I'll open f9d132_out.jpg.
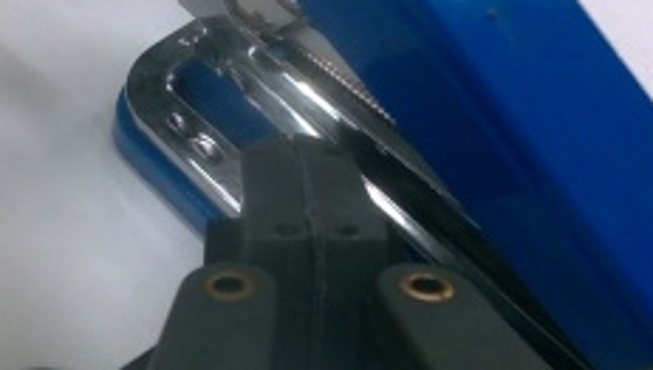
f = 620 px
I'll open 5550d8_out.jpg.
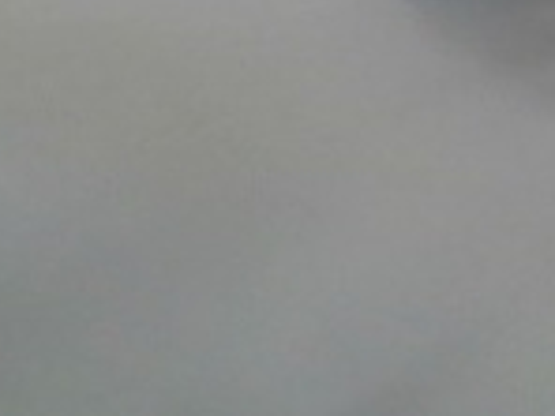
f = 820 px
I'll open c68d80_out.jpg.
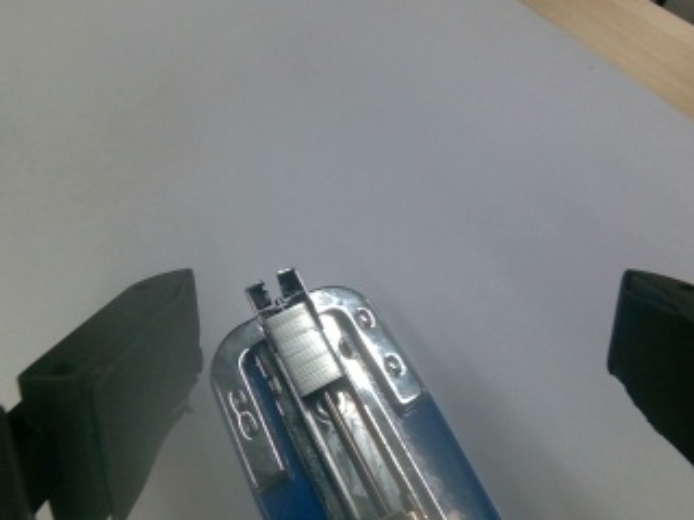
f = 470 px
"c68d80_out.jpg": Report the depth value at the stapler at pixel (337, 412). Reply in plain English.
The camera is 11.7 centimeters from the stapler at pixel (337, 412).
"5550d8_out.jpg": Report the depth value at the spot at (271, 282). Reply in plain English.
Depth: 18.8 centimeters.
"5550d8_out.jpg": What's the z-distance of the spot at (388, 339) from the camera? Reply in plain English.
Around 18.1 centimeters.
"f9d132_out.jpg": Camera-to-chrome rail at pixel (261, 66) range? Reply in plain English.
11.3 centimeters or so.
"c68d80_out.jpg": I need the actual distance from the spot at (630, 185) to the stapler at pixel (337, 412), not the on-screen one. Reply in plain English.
The distance is about 15.4 centimeters.
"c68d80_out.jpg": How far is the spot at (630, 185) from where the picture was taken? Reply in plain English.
18.9 centimeters or so.
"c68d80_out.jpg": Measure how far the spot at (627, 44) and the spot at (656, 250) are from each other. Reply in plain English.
Close to 16.8 centimeters.
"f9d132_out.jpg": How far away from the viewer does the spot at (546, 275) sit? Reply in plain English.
The camera is 7.5 centimeters from the spot at (546, 275).
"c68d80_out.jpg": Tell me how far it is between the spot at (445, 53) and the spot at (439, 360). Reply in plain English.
The distance is about 16.7 centimeters.
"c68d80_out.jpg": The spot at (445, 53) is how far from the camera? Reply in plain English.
24.2 centimeters from the camera.
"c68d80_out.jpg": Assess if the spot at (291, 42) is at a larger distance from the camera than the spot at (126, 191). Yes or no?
Yes
